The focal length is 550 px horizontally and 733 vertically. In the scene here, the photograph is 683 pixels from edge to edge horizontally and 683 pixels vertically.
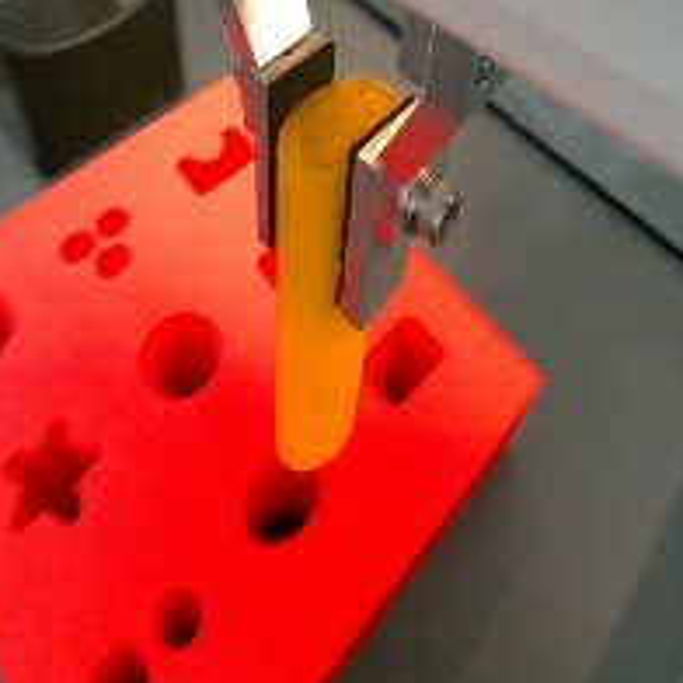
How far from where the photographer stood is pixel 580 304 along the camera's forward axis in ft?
1.151

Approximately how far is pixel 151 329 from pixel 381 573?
130 mm

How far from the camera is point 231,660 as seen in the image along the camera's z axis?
18.7cm

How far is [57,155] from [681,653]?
40.6cm

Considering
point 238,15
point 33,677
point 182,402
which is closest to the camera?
point 238,15

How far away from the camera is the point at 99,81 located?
13.62 inches

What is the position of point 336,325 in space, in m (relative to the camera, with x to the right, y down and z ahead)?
(-0.002, -0.003, 0.152)

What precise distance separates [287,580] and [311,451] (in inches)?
1.69

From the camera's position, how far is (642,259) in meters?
0.376

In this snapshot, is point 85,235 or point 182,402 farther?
point 85,235

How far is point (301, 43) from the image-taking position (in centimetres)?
13.2

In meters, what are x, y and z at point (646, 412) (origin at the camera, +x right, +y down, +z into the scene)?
(0.170, 0.030, 0.319)

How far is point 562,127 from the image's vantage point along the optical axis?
41.4 cm

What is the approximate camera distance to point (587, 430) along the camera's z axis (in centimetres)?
30.9

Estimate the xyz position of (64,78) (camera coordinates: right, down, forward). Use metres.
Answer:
(-0.171, -0.122, 0.325)

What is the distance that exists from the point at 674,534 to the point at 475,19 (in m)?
0.283

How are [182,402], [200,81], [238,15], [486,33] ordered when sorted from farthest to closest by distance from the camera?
1. [200,81]
2. [182,402]
3. [238,15]
4. [486,33]

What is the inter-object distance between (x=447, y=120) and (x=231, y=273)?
0.580ft

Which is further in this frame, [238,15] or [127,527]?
[127,527]

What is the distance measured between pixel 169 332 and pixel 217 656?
0.381ft

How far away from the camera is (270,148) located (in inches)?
5.24

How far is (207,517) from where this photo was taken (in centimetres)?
20.9

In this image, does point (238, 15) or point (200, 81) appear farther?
point (200, 81)
